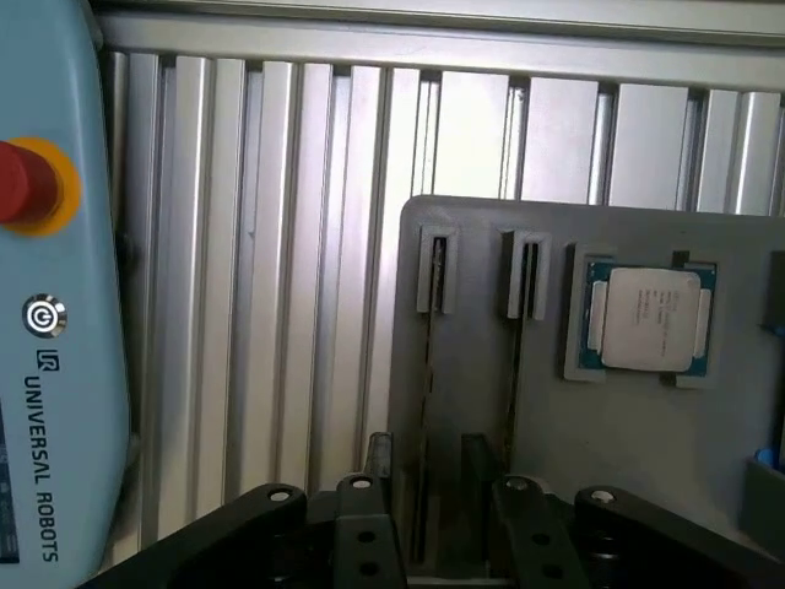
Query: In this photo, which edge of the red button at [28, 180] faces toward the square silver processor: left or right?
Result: right
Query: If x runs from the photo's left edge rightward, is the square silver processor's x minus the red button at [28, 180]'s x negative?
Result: no
